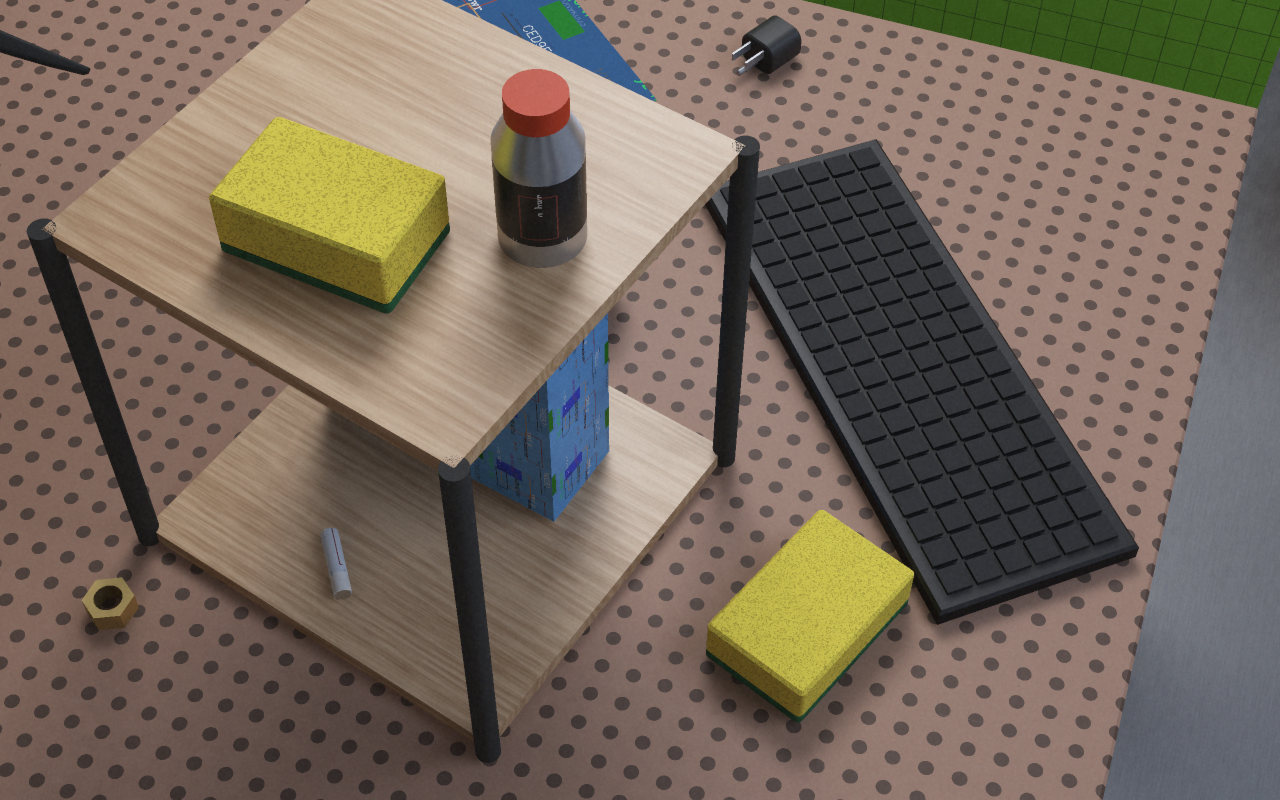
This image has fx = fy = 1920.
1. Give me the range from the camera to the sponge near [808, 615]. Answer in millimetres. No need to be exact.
1070 millimetres
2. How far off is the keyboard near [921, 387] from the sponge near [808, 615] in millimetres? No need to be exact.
192 millimetres
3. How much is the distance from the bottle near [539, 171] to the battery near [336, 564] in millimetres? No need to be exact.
337 millimetres
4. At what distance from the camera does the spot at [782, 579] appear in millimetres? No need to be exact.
1084 millimetres
